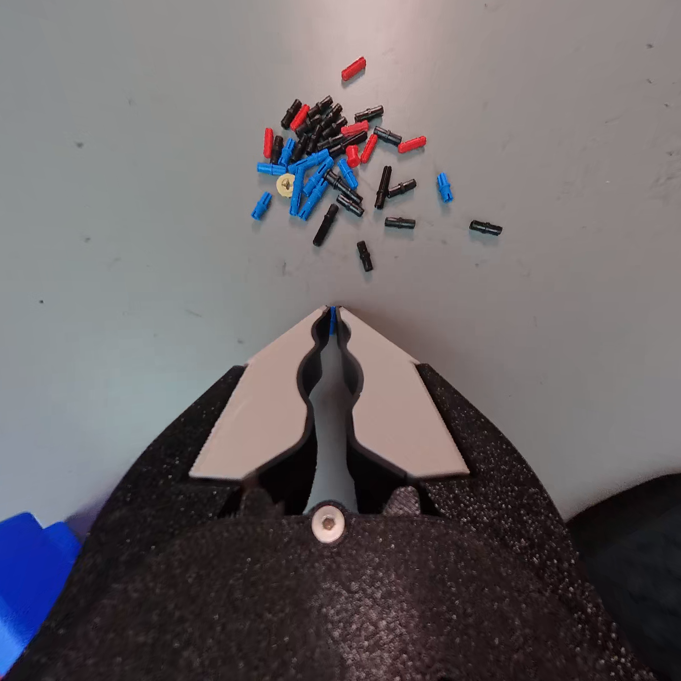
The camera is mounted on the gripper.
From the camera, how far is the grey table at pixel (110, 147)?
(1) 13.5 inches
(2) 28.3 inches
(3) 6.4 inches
(3)
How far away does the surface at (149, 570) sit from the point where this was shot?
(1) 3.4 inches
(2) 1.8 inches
(2)
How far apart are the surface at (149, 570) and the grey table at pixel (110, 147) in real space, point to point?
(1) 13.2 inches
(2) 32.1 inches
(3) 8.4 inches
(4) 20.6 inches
(3)
